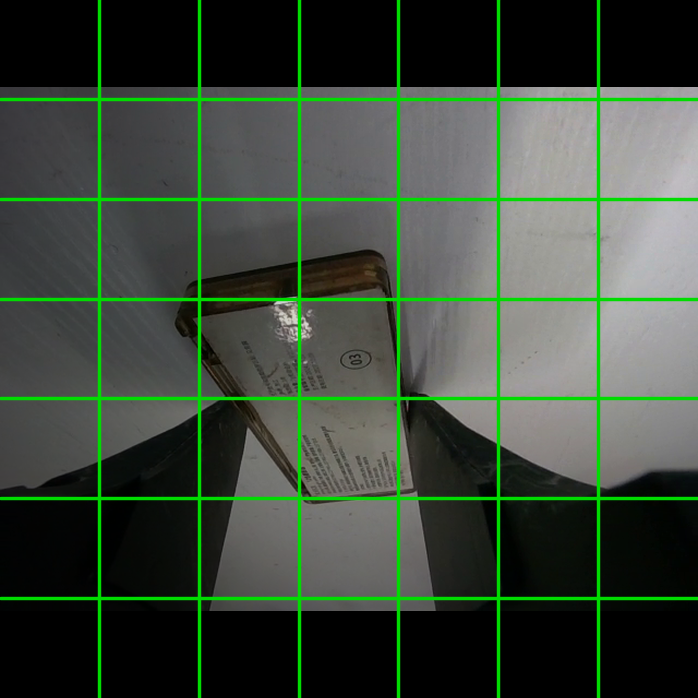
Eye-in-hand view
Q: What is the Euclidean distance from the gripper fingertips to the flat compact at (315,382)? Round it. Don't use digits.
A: Three centimetres.
